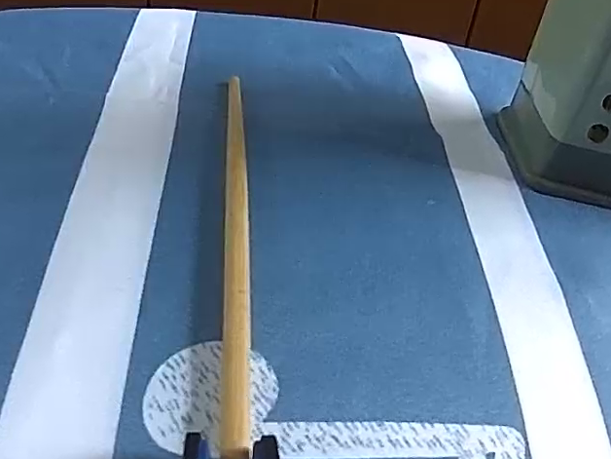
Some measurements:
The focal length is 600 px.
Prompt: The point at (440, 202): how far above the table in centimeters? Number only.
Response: 0.0

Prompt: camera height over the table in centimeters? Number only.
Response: 12.2

